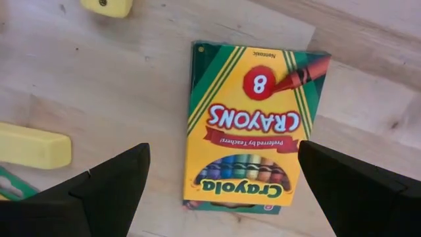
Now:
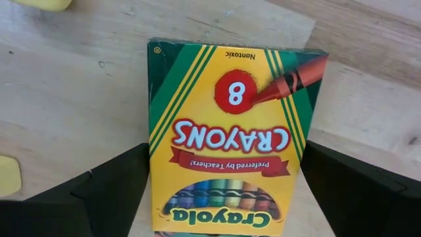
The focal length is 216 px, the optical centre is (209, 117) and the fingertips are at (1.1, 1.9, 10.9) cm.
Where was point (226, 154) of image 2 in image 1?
[249, 133]
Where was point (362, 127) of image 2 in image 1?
[354, 113]
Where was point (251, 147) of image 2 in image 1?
[269, 128]
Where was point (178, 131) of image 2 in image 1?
[212, 114]
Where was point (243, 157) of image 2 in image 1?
[263, 136]
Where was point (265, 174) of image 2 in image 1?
[279, 150]
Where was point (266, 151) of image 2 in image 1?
[281, 131]
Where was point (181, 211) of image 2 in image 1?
[209, 182]
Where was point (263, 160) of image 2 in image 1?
[278, 139]
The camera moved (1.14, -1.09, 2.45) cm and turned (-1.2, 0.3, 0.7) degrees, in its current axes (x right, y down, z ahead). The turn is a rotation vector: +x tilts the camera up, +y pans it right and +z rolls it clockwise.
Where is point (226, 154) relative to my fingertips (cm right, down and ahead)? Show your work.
Match in image 1: (249, 133)
Lens distortion: small
With the camera's turn undone = (249, 133) rotated by (1.2, -0.3, -0.7) degrees = (248, 128)
Parallax in y = 128 - 154 = -26 px
Pixels from centre = 128 - 117 = 11 px
Depth = (focal length * move down - pixels from centre * move ahead) / parallax = (216 * (-1.09) - 11 * 2.45) / (-26) = (-235.44 - 26.95) / (-26) = -262.39 / (-26) = 10.1 cm
Right of the camera = (x - centre x) * depth / focal length = (226 - 209) * 10.1 / 216 = 0.8 cm
Down from the camera = (y - centre y) * depth / focal length = (154 - 117) * 10.1 / 216 = 1.7 cm
From the fingertips = (right, down, depth) - fingertips = (0.8, 1.7, 10.1) - (1.1, 1.9, 10.9) = (-0.3, -0.2, -0.8) cm
Would closing now pinch that exact spot? yes
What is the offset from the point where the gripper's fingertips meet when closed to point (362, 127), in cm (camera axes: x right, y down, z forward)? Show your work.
Match in image 1: (354, 113)
Lens distortion: small
With the camera's turn undone = (354, 113) rotated by (1.2, -0.3, -0.7) degrees = (352, 107)
Parallax in y = 107 - 127 = -20 px
Pixels from centre = 107 - 117 = -10 px
Depth = (focal length * move down - pixels from centre * move ahead) / parallax = (216 * (-1.09) - (-10) * 2.45) / (-20) = (-235.44 - (-24.5)) / (-20) = -210.94 / (-20) = 10.5 cm
Right of the camera ~ 7.6 cm
Down from the camera ~ 0.5 cm
From the fingertips = (right, down, depth) - fingertips = (7.6, 0.5, 10.5) - (1.1, 1.9, 10.9) = (6.5, -1.4, -0.4) cm
Would closing now pinch that exact spot? no
